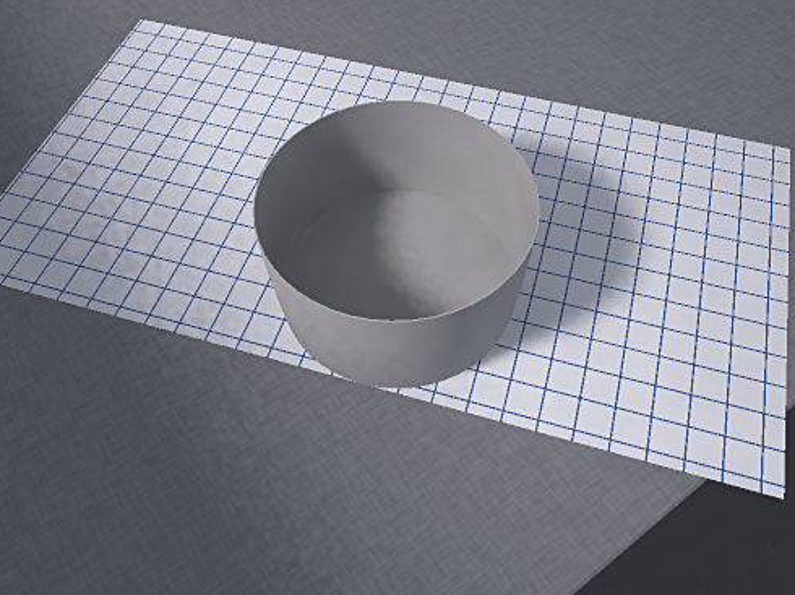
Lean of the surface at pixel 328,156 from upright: 1°
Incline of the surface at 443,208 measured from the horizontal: 1°
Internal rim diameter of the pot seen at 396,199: 18 cm
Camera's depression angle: 57°
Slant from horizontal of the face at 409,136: 89°
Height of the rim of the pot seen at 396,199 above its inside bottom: 9 cm
